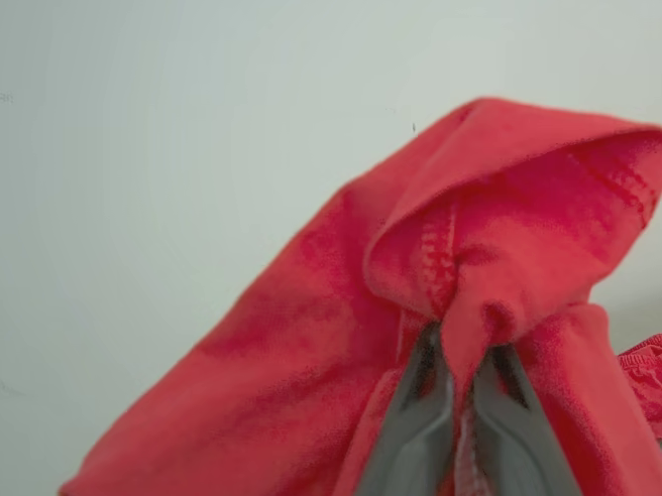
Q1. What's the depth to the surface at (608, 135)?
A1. Approximately 93 millimeters

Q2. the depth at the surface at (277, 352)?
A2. Approximately 113 millimeters

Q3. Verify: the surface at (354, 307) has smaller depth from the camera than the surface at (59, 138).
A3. Yep

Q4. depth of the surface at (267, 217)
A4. Approximately 547 millimeters

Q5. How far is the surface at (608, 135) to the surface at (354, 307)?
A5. Approximately 64 millimeters

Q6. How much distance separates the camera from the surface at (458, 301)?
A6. Approximately 89 millimeters

